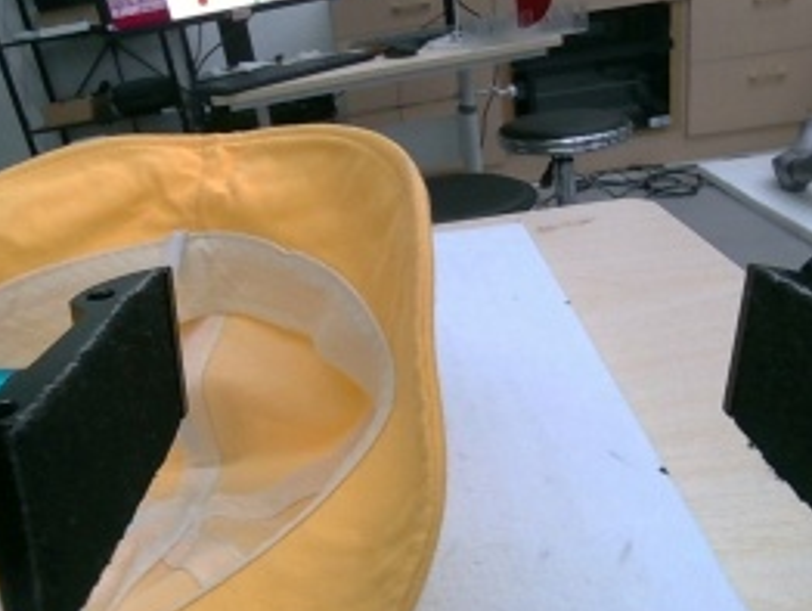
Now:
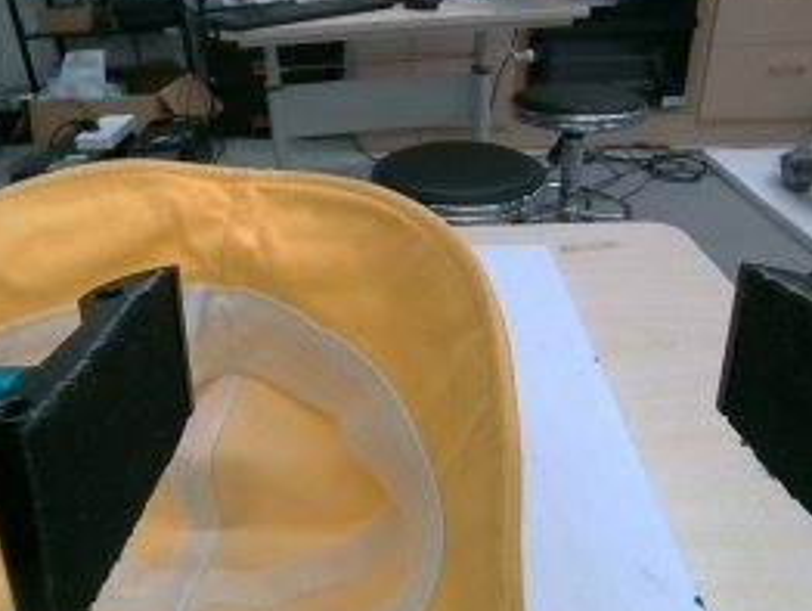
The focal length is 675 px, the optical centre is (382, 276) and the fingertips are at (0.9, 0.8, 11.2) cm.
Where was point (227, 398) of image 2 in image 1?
[213, 335]
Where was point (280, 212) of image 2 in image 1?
[245, 163]
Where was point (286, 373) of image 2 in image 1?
[263, 304]
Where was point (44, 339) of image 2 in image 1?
[46, 292]
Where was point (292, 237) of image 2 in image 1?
[257, 180]
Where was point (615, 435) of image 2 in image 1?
[586, 358]
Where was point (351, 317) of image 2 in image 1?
[312, 235]
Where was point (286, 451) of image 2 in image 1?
[271, 375]
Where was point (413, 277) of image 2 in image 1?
[357, 185]
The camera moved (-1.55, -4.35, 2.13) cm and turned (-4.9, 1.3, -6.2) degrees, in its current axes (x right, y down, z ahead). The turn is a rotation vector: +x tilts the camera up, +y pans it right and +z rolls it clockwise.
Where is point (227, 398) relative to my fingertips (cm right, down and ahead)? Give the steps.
In image 1: (213, 335)
Lens distortion: small
Corrected for the turn = (213, 335) rotated by (4.9, -1.3, 6.2) degrees = (195, 258)
Parallax in y = 258 - 398 = -140 px
Pixels from centre = 258 - 276 = -18 px
Depth = (focal length * move down - pixels from centre * move ahead) / parallax = (675 * (-4.35) - (-18) * 2.13) / (-140) = (-2936.25 - (-38.34)) / (-140) = -2897.91 / (-140) = 20.7 cm
Right of the camera = (x - centre x) * depth / focal length = (227 - 382) * 20.7 / 675 = -4.8 cm
Down from the camera = (y - centre y) * depth / focal length = (398 - 276) * 20.7 / 675 = 3.7 cm
From the fingertips = (right, down, depth) - fingertips = (-4.8, 3.7, 20.7) - (0.9, 0.8, 11.2) = (-5.7, 2.9, 9.5) cm
Between the fingers? no
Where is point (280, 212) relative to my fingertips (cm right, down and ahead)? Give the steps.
In image 1: (245, 163)
Lens distortion: small
Corrected for the turn = (245, 163) rotated by (4.9, -1.3, 6.2) degrees = (243, 87)
Parallax in y = 87 - 212 = -125 px
Pixels from centre = 87 - 276 = -189 px
Depth = (focal length * move down - pixels from centre * move ahead) / parallax = (675 * (-4.35) - (-189) * 2.13) / (-125) = (-2936.25 - (-402.57)) / (-125) = -2533.68 / (-125) = 20.3 cm
Right of the camera = (x - centre x) * depth / focal length = (280 - 382) * 20.3 / 675 = -3.1 cm
Down from the camera = (y - centre y) * depth / focal length = (212 - 276) * 20.3 / 675 = -1.9 cm
From the fingertips = (right, down, depth) - fingertips = (-3.1, -1.9, 20.3) - (0.9, 0.8, 11.2) = (-4.0, -2.7, 9.1) cm
Between the fingers? no
